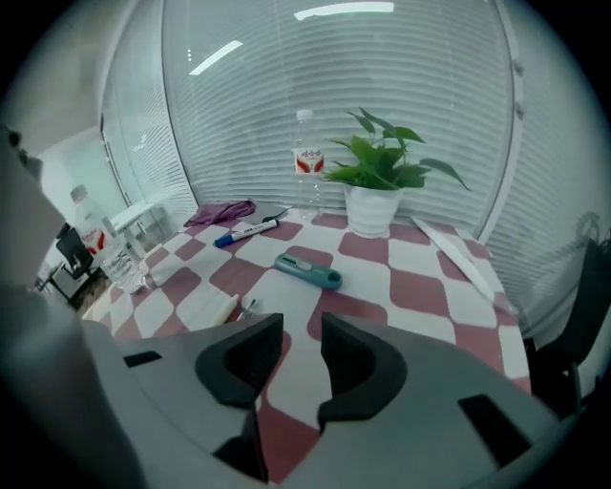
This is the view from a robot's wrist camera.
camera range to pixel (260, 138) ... 35.7 centimeters
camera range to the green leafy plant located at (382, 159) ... 18.1 centimeters
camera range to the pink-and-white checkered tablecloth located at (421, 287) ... 16.3 centimeters
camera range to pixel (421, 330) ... 11.9 centimeters
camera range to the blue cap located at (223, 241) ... 28.1 centimeters
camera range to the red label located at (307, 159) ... 25.1 centimeters
